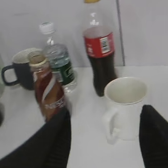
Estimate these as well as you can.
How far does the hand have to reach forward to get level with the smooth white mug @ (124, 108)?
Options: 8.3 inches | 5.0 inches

8.3 inches

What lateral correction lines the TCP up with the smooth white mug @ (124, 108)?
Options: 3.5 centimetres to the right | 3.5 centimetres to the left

3.5 centimetres to the right

